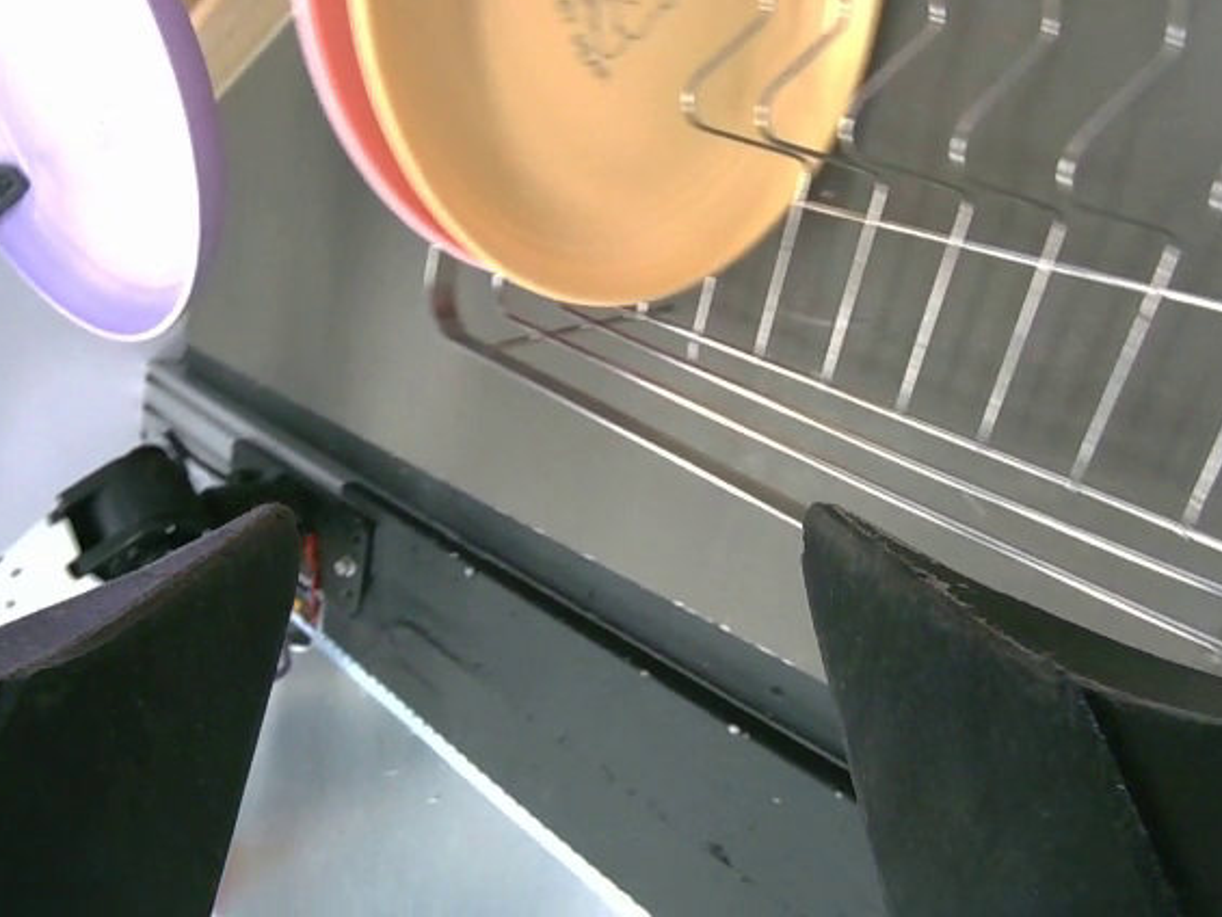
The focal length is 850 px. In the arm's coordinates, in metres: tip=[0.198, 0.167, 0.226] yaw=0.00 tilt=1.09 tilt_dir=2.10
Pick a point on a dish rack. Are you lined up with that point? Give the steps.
Dish rack: at (991, 327)
Spot straight below the gripper: (969, 464)
Error right in the image ≈ 0.009 m
Error up in the image ≈ 0.049 m
Image right, in the arm's axes = (cos(yaw), sin(yaw)) = (cos(0.00), sin(0.00)) = (1.000, 0.000)
Image up, in the arm's axes = (-sin(yaw), cos(yaw)) = (0.000, 1.000)
Move = error right × image right + error up × image up = 0.009 × (1.000, 0.000) + 0.049 × (0.000, 1.000) = (0.009, 0.049) m
New position = tip + move = (0.198, 0.167) + (0.009, 0.049) = (0.207, 0.216) m
Length of the move = √(0.009² + 0.049²) = 0.050 m
Lined up (within 0.02 m)? 0.050 ≥ 0.02, so no
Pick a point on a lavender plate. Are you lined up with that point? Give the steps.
Lavender plate: at (35, 24)
Spot straight below the gripper: (969, 464)
Error right in the image ≈ -0.260 m
Error up in the image ≈ 0.164 m
Image right, in the arm's axes = (cos(yaw), sin(yaw)) = (cos(0.00), sin(0.00)) = (1.000, 0.000)
Image up, in the arm's axes = (-sin(yaw), cos(yaw)) = (0.000, 1.000)
Move = error right × image right + error up × image up = -0.260 × (1.000, 0.000) + 0.164 × (0.000, 1.000) = (-0.260, 0.164) m
New position = tip + move = (0.198, 0.167) + (-0.260, 0.164) = (-0.062, 0.331) m
Length of the move = √((-0.260)² + 0.164²) = 0.307 m
Lined up (within 0.02 m)? 0.307 ≥ 0.02, so no
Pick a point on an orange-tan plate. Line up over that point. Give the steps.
Orange-tan plate: at (535, 18)
Spot straight below the gripper: (969, 464)
Error right in the image ≈ -0.074 m
Error up in the image ≈ 0.135 m
Image right, in the arm's axes = (cos(yaw), sin(yaw)) = (cos(0.00), sin(0.00)) = (1.000, 0.000)
Image up, in the arm's axes = (-sin(yaw), cos(yaw)) = (0.000, 1.000)
Move = error right × image right + error up × image up = -0.074 × (1.000, 0.000) + 0.135 × (0.000, 1.000) = (-0.074, 0.135) m
New position = tip + move = (0.198, 0.167) + (-0.074, 0.135) = (0.124, 0.302) m
Length of the move = √((-0.074)² + 0.135²) = 0.154 m
Lined up before moving (within 0.02 m)? 0.154 ≥ 0.02, so no
